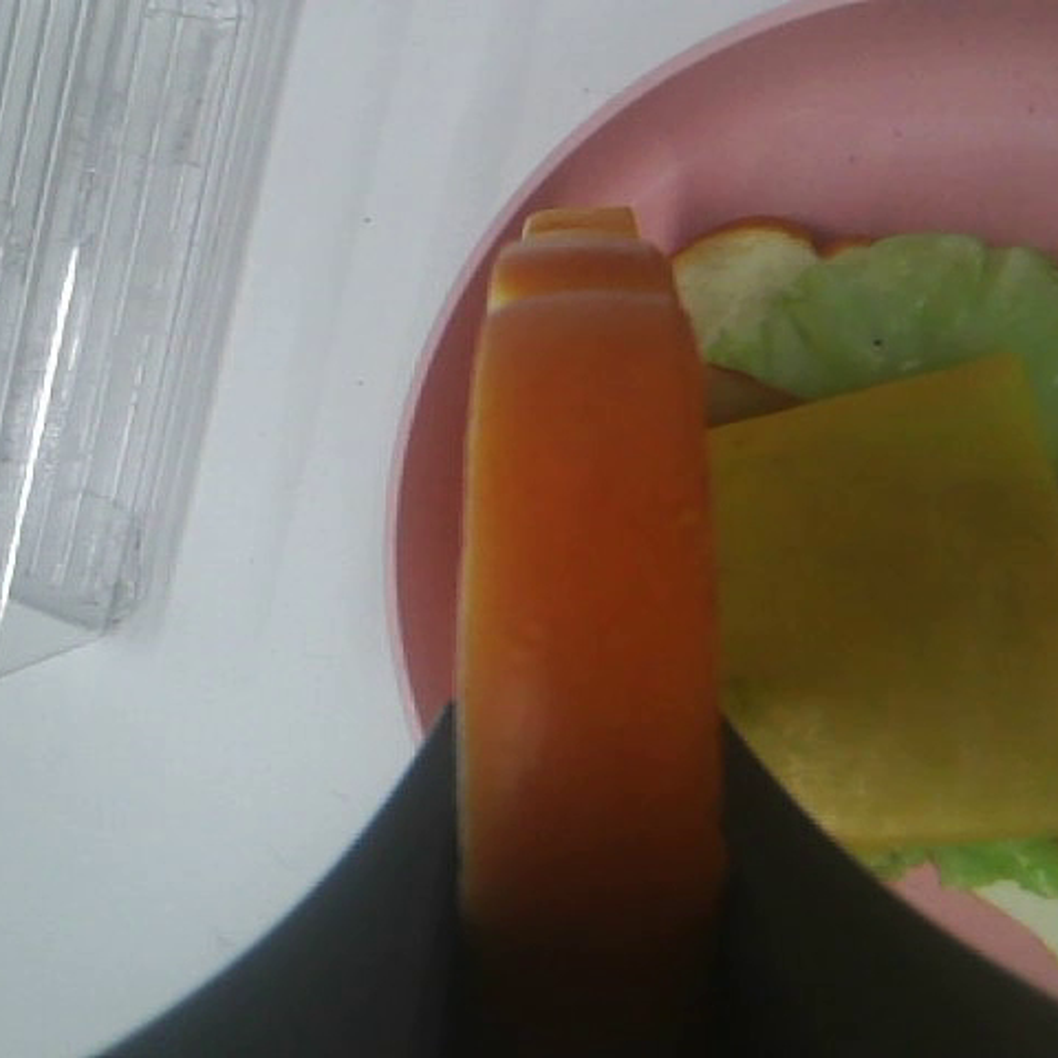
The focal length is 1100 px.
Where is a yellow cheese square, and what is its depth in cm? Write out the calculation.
Pixel: (911, 598)
Edges: (842, 396), (970, 886)
Size in the image = sqrt((970 - 842)^2 + (886 - 396)^2) = 506 px
True size ≈ 9.0 cm
Depth = focal length * true size / size in the image = 1100 * 9.0 / 506 = 19.6 cm
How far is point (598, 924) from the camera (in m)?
0.074
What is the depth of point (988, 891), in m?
0.198
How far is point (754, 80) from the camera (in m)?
0.212
